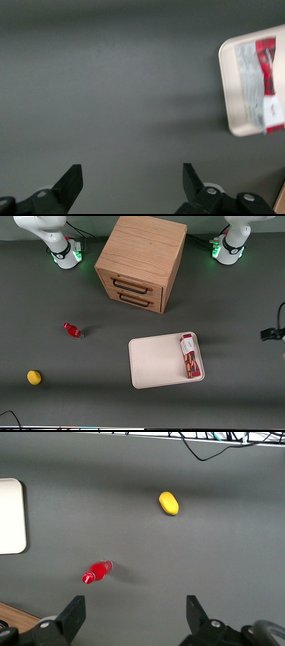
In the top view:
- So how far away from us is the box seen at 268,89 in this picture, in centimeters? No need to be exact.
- I'd estimate 39 centimeters.
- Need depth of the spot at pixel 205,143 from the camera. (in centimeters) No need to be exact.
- Somewhere near 51 centimeters.
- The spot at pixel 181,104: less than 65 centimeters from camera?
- yes
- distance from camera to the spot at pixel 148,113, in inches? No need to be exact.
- Around 20 inches.
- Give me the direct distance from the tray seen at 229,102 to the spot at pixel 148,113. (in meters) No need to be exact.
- I'd say 0.23 meters.
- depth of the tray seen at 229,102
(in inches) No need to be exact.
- Depth: 19 inches.
